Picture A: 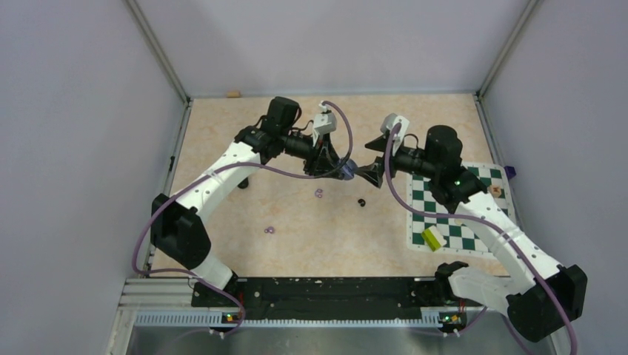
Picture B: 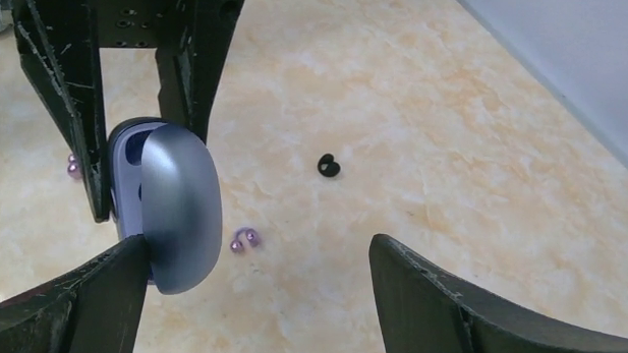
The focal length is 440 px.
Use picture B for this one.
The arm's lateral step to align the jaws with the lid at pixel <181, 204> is 2.5 centimeters to the left.
